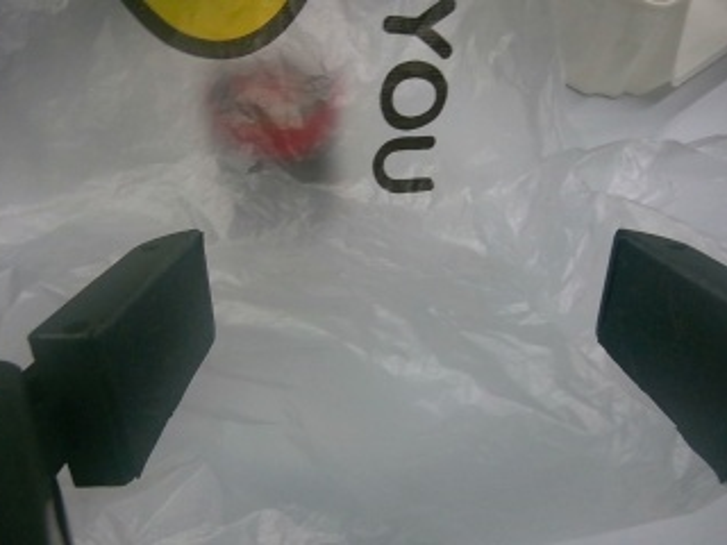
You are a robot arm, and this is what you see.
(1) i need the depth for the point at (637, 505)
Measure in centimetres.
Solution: 19.0 centimetres.
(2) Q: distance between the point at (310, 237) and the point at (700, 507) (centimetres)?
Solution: 21.4 centimetres.
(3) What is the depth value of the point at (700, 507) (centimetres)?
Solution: 19.0 centimetres.
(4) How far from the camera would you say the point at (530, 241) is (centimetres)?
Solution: 28.0 centimetres.
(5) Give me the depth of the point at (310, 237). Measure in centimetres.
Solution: 27.3 centimetres.
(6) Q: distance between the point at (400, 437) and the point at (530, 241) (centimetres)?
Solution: 14.0 centimetres.
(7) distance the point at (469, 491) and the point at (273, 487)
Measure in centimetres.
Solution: 7.6 centimetres.
